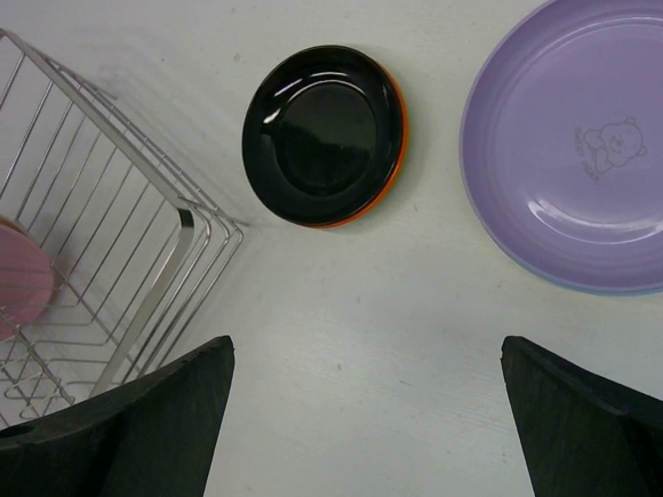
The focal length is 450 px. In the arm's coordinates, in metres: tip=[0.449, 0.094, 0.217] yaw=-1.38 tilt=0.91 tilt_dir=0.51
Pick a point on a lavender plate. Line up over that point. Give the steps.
Lavender plate: pixel (596, 147)
Where the gripper would land: (475, 307)
Gap right in the image: about 0.088 m
Gap up in the image: about 0.112 m
Image right, in the arm's axes = (cos(yaw), sin(yaw)) = (cos(-1.38), sin(-1.38)) = (0.190, -0.982)
Image up, in the arm's axes = (-sin(yaw), cos(yaw)) = (0.982, 0.190)
Move = gap right * image right + gap up * image up = 0.088 * (0.190, -0.982) + 0.112 * (0.982, 0.190) = (0.127, -0.065) m
New position = tip + move = (0.449, 0.094) + (0.127, -0.065) = (0.576, 0.029) m
Length of the move = sqrt(0.127^2 + (-0.065)^2) = 0.143 m
Lined up before the move (within 0.02 m)? 0.143 >= 0.02, so no
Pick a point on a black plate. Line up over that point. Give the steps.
Black plate: pixel (324, 142)
Where the gripper would land: (475, 307)
Gap right in the image: about -0.123 m
Gap up in the image: about 0.142 m
Image right, in the arm's axes = (cos(yaw), sin(yaw)) = (cos(-1.38), sin(-1.38)) = (0.190, -0.982)
Image up, in the arm's axes = (-sin(yaw), cos(yaw)) = (0.982, 0.190)
Move = gap right * image right + gap up * image up = -0.123 * (0.190, -0.982) + 0.142 * (0.982, 0.190) = (0.116, 0.148) m
New position = tip + move = (0.449, 0.094) + (0.116, 0.148) = (0.565, 0.242) m
Length of the move = sqrt(0.116^2 + 0.148^2) = 0.188 m
Lined up before the move (within 0.02 m)? 0.188 >= 0.02, so no
